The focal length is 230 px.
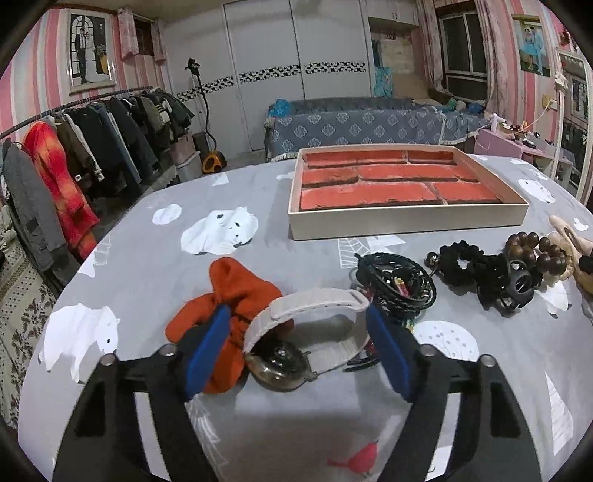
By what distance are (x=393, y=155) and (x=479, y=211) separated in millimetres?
229

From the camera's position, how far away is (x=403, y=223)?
223 mm

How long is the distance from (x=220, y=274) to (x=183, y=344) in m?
0.090

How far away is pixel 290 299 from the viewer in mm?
128

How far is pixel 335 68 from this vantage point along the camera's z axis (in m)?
2.545

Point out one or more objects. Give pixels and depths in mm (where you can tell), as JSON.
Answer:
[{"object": "black scrunchie", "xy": [478, 267], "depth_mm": 146}, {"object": "clothes rack", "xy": [74, 156]}, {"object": "orange scrunchie", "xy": [237, 293], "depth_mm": 145}, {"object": "white-strap watch", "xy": [315, 326], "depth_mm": 163}, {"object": "blue patterned sofa", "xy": [371, 122], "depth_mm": 1298}]

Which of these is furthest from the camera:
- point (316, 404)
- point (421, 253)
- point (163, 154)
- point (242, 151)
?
point (242, 151)

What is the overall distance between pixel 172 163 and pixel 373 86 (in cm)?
298.4

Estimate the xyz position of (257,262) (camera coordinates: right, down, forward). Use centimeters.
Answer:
(-4.0, 1.9, 22.8)

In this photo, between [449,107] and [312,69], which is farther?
[312,69]

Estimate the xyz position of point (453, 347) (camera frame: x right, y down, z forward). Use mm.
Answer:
(113, 75, 124)

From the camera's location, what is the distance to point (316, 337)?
6.14 inches

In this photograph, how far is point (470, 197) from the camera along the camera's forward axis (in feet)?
0.883

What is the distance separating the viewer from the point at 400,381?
6.3 centimetres

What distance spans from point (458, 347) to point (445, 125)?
5.932 feet

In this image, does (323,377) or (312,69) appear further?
(312,69)

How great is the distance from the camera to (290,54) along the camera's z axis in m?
2.391

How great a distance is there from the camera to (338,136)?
1.348 metres
